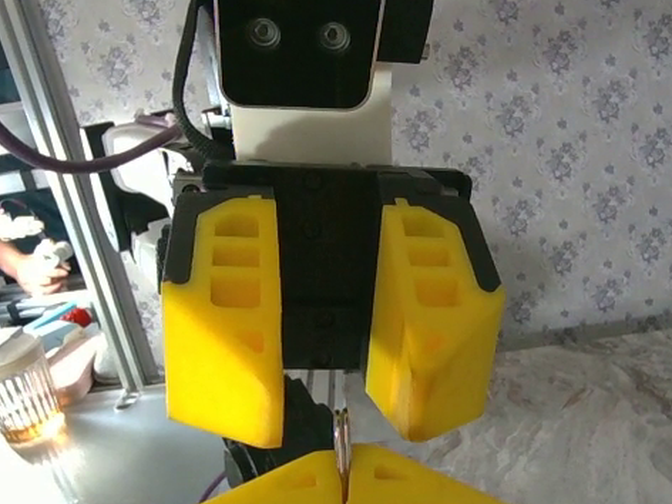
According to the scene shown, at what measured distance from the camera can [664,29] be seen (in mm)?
642

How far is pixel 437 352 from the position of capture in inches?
4.33

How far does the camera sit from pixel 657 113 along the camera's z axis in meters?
0.67

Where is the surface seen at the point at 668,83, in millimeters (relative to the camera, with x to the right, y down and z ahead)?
(397, -201, 661)

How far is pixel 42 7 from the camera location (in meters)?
0.65

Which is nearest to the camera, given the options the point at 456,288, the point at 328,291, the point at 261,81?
the point at 456,288

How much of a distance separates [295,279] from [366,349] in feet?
0.10

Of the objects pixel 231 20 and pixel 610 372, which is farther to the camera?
pixel 610 372

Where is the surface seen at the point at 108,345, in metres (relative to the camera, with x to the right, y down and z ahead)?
(-0.316, 0.130, 0.770)

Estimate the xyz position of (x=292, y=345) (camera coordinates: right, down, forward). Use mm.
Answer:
(-14, 30, 181)

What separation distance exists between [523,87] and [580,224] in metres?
0.19

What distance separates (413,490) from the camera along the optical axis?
7.4cm

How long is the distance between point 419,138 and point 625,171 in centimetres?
26.5

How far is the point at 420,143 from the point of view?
689mm

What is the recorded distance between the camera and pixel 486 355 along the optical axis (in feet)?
0.41

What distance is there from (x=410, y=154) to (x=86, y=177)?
0.41 meters

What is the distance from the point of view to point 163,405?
0.73 m

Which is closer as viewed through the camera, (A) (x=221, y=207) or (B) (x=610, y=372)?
(A) (x=221, y=207)

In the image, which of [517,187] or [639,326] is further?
[639,326]

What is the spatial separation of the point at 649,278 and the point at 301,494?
2.621 feet

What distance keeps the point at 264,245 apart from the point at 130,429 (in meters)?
0.65

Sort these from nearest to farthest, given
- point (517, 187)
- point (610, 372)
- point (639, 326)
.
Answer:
point (610, 372), point (517, 187), point (639, 326)

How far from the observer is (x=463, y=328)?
0.381 ft
